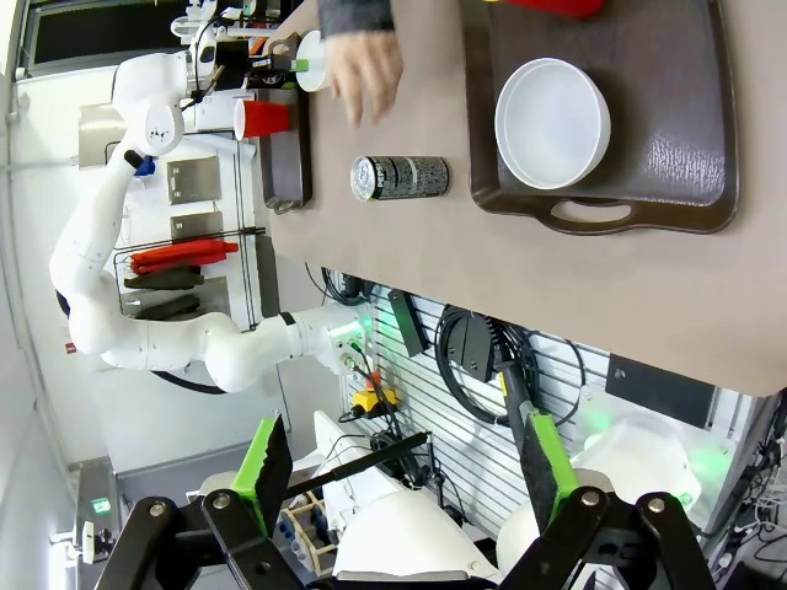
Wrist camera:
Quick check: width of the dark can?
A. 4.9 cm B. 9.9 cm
A

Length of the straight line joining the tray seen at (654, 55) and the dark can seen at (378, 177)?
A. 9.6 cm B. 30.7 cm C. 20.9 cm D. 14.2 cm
B

